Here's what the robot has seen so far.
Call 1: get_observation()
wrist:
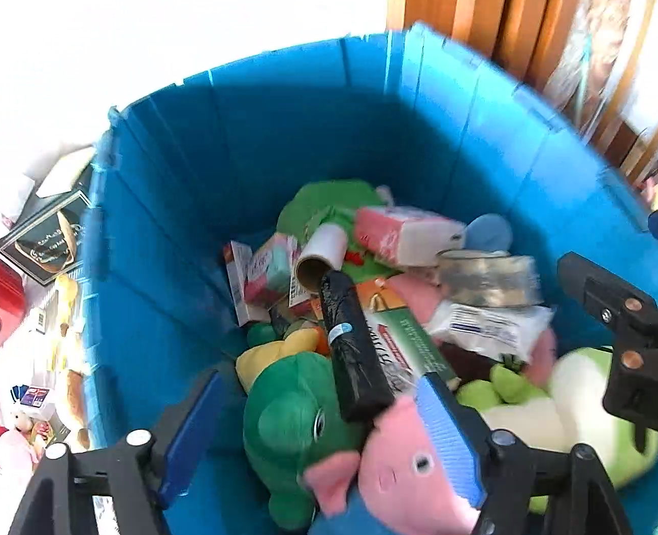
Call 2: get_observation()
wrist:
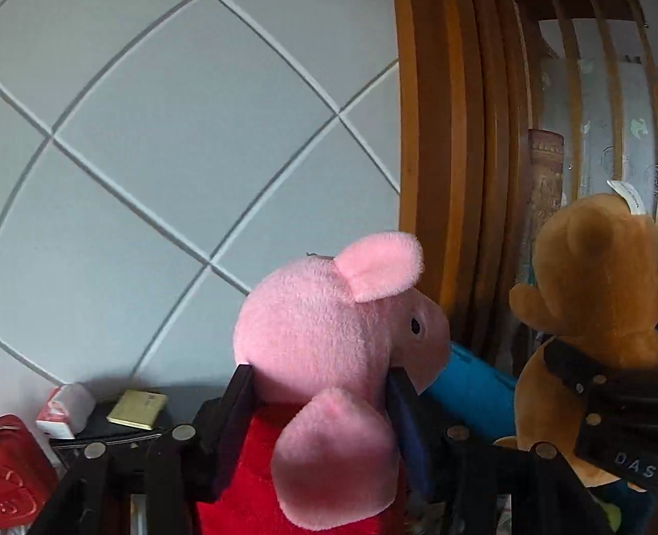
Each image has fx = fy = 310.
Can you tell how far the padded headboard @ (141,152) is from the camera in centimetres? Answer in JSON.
{"result_cm": 46.7}
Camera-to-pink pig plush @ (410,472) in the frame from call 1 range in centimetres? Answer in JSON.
{"result_cm": 14.4}
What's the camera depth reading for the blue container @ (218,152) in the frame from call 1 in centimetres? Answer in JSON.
{"result_cm": 37.5}
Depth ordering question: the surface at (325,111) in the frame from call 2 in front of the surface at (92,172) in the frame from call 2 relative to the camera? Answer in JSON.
{"result": false}
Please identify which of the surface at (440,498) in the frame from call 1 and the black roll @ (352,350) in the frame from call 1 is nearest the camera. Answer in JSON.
{"result": "surface at (440,498) in the frame from call 1"}
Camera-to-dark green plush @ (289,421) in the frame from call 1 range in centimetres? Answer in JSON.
{"result_cm": 16.1}
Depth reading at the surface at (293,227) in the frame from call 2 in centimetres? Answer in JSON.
{"result_cm": 66.0}
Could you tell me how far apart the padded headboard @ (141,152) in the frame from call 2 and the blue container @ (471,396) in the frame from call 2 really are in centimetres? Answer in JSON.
{"result_cm": 74.8}
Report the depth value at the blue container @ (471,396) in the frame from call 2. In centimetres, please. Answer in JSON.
{"result_cm": 49.4}
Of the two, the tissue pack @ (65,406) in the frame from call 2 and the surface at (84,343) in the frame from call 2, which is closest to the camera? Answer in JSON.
{"result": "tissue pack @ (65,406) in the frame from call 2"}
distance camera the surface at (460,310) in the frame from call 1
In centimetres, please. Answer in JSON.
{"result_cm": 26.8}
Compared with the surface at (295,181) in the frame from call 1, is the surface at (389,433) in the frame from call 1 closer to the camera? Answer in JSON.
{"result": true}
